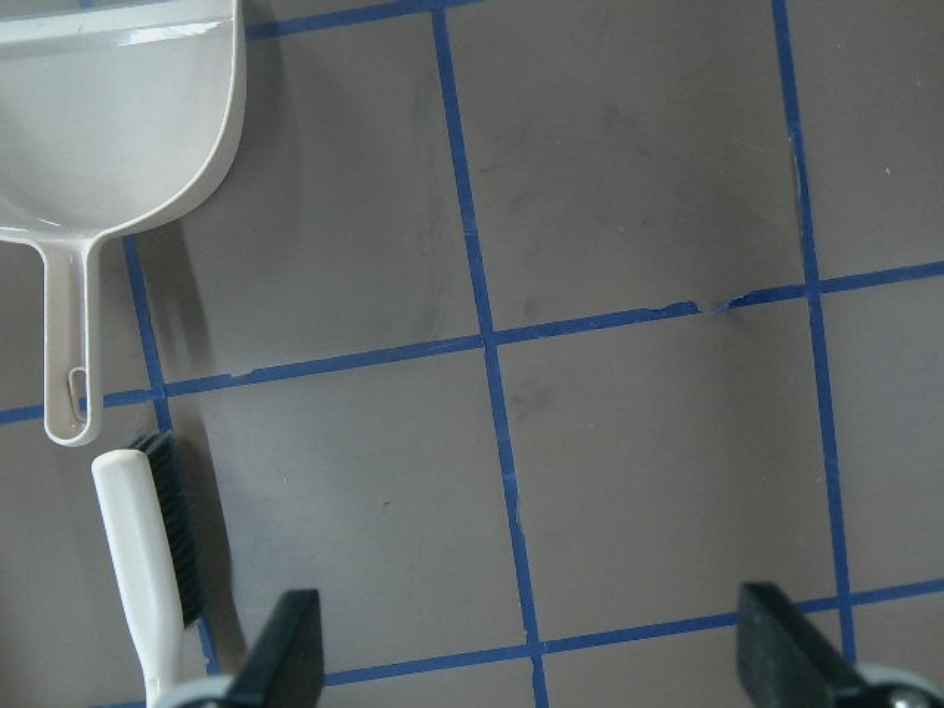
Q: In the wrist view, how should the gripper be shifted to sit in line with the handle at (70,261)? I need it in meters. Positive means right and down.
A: [-0.277, -0.092]
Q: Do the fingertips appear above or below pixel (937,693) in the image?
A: above
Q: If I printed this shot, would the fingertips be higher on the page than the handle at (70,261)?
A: no
